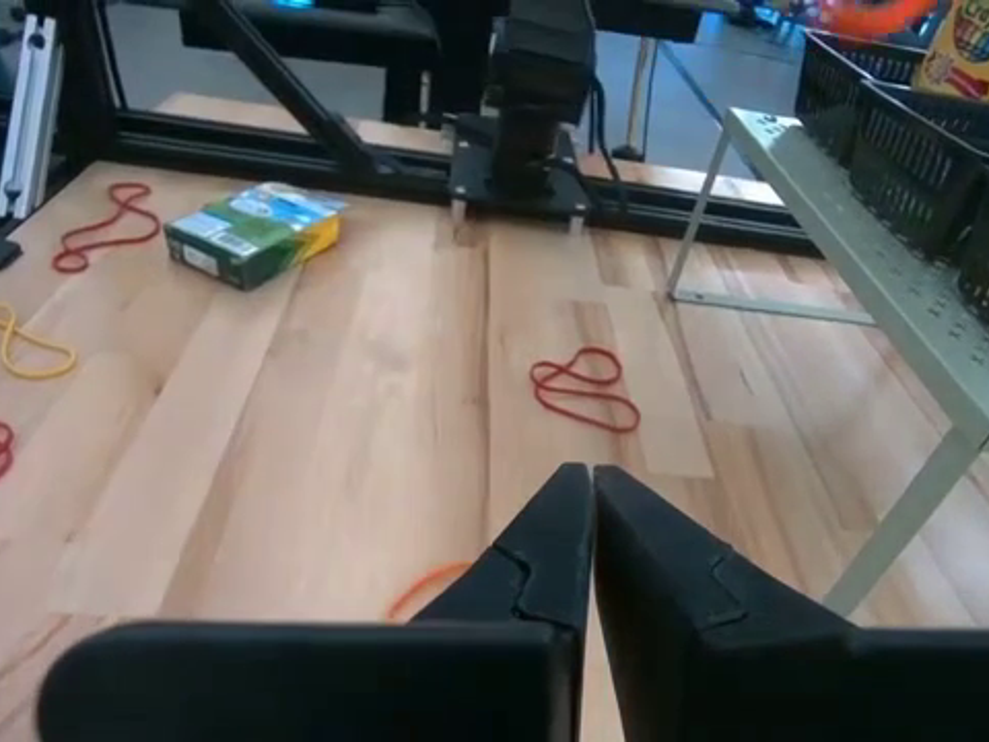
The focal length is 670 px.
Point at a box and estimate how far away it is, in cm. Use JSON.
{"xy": [260, 229], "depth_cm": 46.7}
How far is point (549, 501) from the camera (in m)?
0.089
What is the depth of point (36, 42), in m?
0.490
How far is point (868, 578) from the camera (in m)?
0.273
